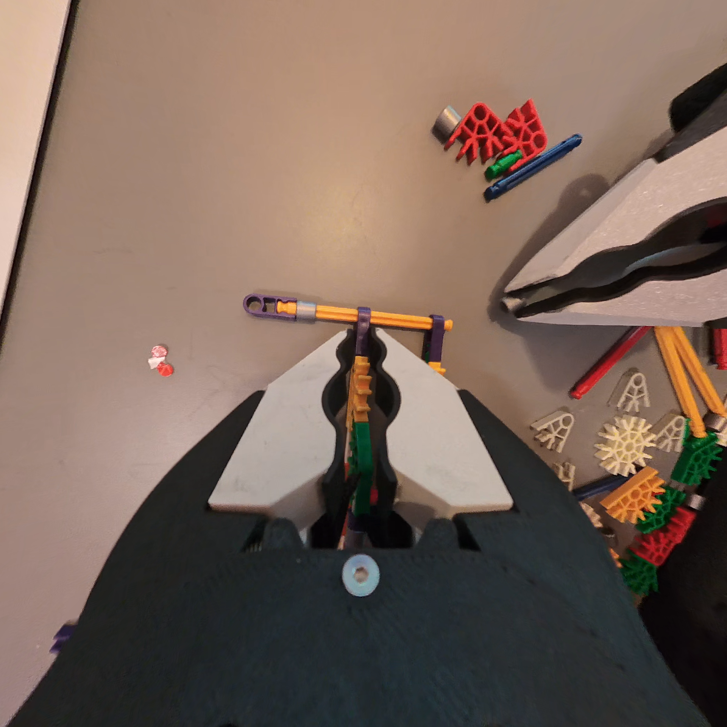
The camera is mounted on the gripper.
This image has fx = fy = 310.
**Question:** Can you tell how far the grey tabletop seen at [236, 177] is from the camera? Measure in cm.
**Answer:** Looks like 13.6 centimetres.

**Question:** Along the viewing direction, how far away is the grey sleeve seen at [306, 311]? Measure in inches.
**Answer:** It's roughly 5.6 inches from the lens.

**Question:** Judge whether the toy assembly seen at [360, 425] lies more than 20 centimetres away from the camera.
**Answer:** no

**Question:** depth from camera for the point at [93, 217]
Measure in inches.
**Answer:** 5.1 inches.

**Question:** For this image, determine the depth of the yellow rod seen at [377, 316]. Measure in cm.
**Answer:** Roughly 14.7 centimetres from the viewpoint.

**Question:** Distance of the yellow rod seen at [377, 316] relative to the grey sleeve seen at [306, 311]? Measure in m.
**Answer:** I'd say 0.034 metres.

